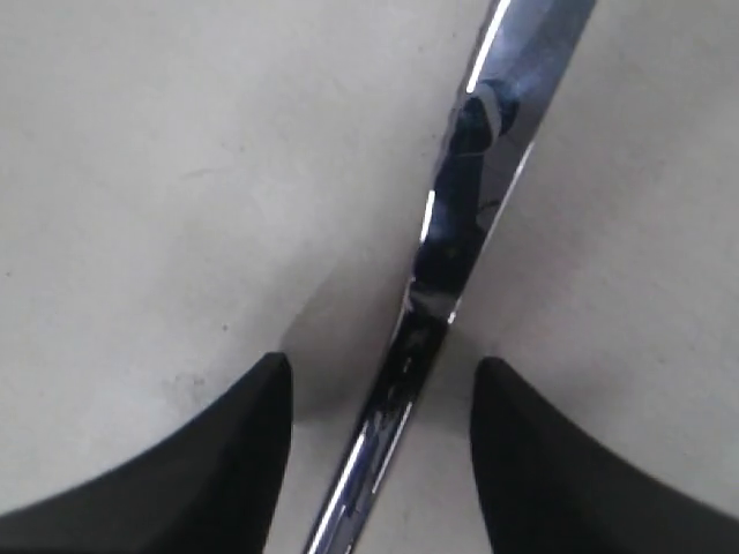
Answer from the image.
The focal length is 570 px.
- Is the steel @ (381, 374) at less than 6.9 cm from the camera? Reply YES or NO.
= NO.
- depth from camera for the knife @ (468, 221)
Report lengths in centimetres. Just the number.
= 11.4
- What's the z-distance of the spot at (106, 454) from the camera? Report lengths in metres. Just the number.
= 0.131
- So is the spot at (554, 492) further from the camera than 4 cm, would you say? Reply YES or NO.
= YES.
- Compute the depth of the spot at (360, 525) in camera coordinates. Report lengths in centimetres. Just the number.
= 13.1
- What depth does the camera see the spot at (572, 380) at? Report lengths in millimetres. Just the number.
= 120
